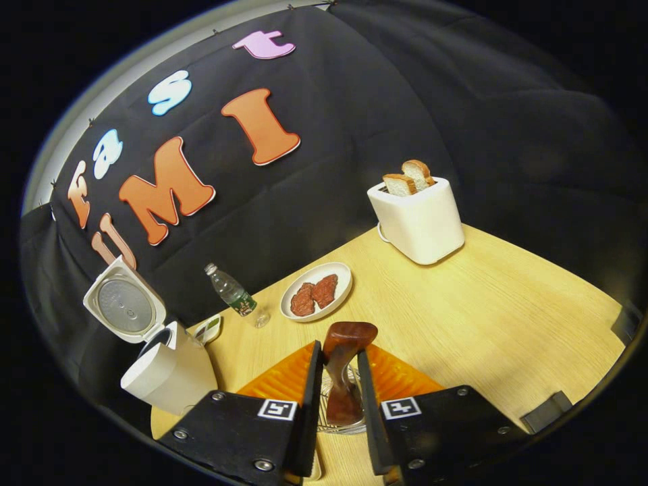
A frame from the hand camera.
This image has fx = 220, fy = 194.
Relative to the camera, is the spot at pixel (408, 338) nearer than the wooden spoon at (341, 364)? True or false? False
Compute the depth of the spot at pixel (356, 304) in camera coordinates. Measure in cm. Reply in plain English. The distance from the camera to the spot at pixel (356, 304) is 41.3 centimeters.
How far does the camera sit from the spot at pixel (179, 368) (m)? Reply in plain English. From the viewpoint of this photo, the spot at pixel (179, 368) is 0.269 meters away.
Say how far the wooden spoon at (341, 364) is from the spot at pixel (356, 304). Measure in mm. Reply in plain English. The distance from the wooden spoon at (341, 364) to the spot at pixel (356, 304) is 303 millimeters.
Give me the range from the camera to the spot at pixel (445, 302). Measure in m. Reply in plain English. From where the picture was taken, the spot at pixel (445, 302) is about 0.285 meters away.
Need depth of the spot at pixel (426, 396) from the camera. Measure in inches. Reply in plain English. The spot at pixel (426, 396) has a depth from the camera of 2.3 inches.
